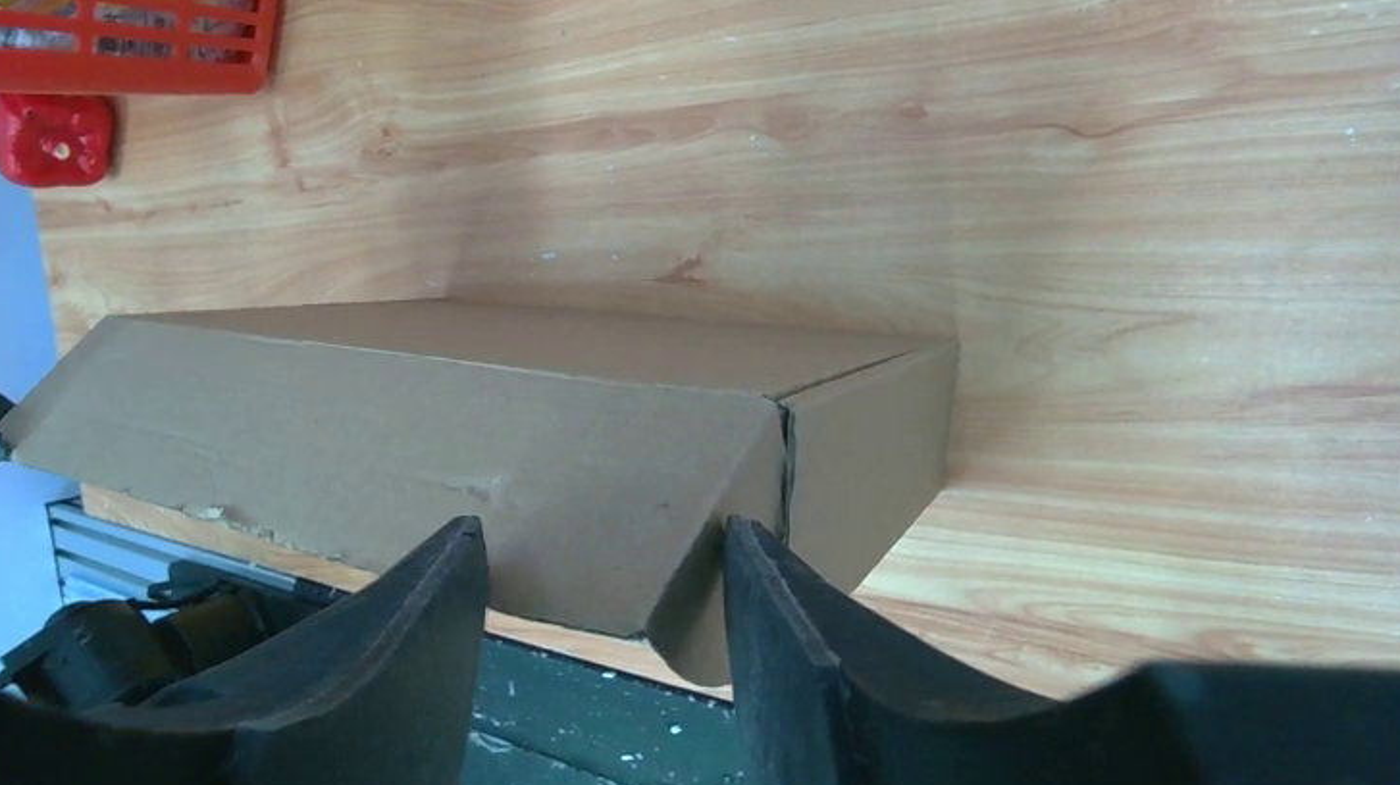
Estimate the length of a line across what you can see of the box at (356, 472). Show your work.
True size: about 28.9 cm
Edges: (13, 443), (911, 519)
Apparent size = sqrt((911 - 13)^2 + (519 - 443)^2) = 901 px
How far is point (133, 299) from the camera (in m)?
0.61
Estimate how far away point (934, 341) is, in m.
0.30
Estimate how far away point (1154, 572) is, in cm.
29.0
